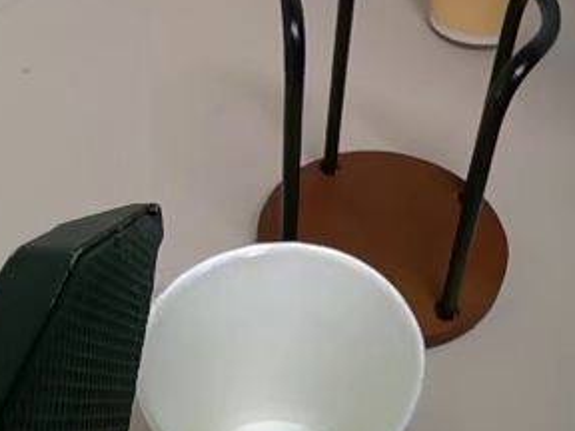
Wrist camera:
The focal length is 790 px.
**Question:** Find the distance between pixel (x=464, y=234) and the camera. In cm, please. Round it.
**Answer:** 27 centimeters

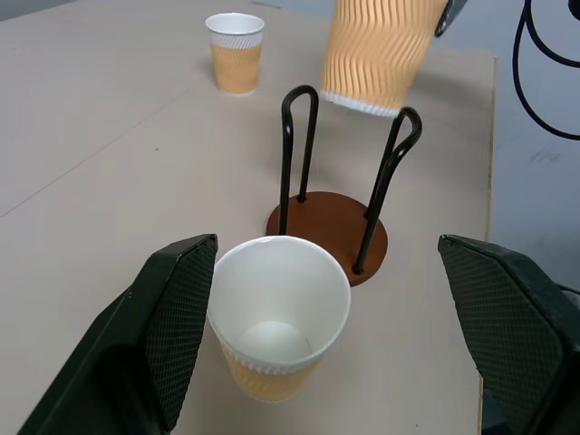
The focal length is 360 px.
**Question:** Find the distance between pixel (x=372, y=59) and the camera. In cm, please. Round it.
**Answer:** 22 centimeters

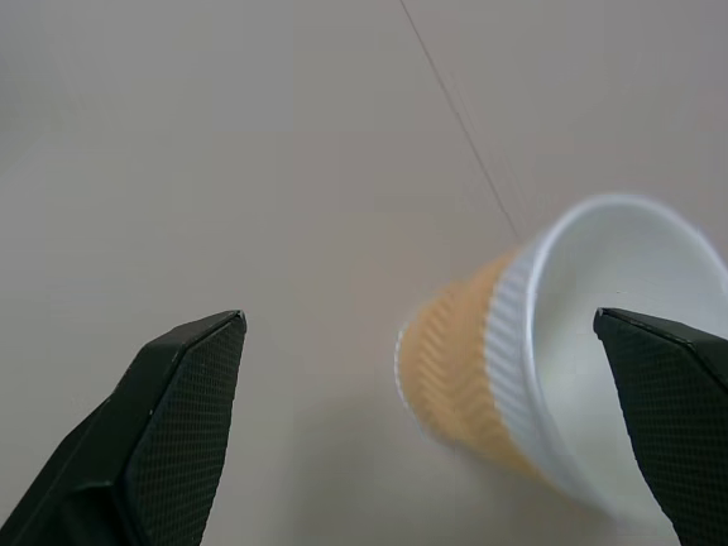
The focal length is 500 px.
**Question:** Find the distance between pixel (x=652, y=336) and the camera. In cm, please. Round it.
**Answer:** 8 centimeters

